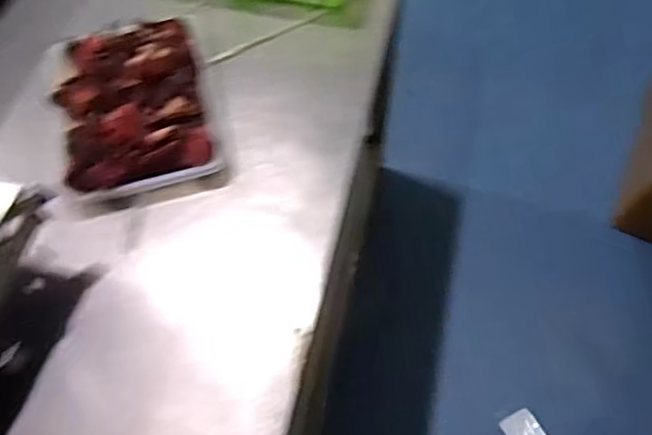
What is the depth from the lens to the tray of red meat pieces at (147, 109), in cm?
76.5
